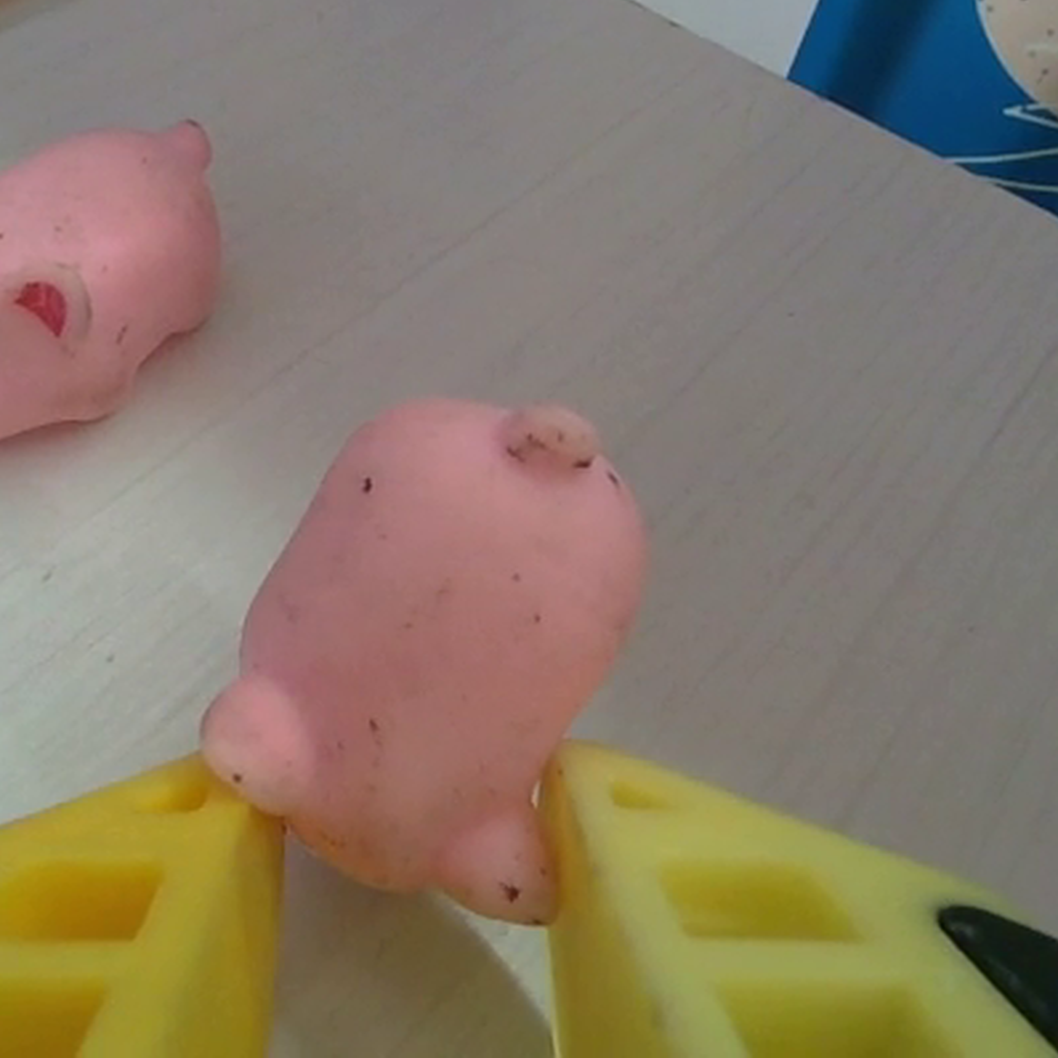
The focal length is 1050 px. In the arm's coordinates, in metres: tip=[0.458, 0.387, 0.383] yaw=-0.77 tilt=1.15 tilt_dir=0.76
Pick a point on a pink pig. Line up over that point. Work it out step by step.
Pink pig: pixel (442, 634)
Spot straight below the gripper: (411, 793)
Error right in the image ≈ 0.000 m
Error up in the image ≈ 0.003 m
Image right, in the arm's axes = (cos(yaw), sin(yaw)) = (cos(-0.77), sin(-0.77)) = (0.718, -0.696)
Image up, in the arm's axes = (-sin(yaw), cos(yaw)) = (0.696, 0.718)
Move = error right · image right + error up · image up = 0.000 · (0.718, -0.696) + 0.003 · (0.696, 0.718) = (0.002, 0.002) m
Target = tip + move = (0.458, 0.387) + (0.002, 0.002) = (0.460, 0.389) m
Length of the move = √(0.002² + 0.002²) = 0.003 m
Lined up to begin with (within 0.02 m)? 0.003 < 0.02, so yes
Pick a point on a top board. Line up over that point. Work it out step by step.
Top board: pixel (801, 423)
Spot straight below the gripper: (411, 793)
Error right in the image ≈ 0.055 m
Error up in the image ≈ 0.059 m
Image right, in the arm's axes = (cos(yaw), sin(yaw)) = (cos(-0.77), sin(-0.77)) = (0.718, -0.696)
Image up, in the arm's axes = (-sin(yaw), cos(yaw)) = (0.696, 0.718)
Move = error right · image right + error up · image up = 0.055 · (0.718, -0.696) + 0.059 · (0.696, 0.718) = (0.081, 0.004) m
Target = tip + move = (0.458, 0.387) + (0.081, 0.004) = (0.539, 0.391) m
Length of the move = √(0.081² + 0.004²) = 0.081 m
Lined up to begin with (within 0.02 m)? 0.081 ≥ 0.02, so no
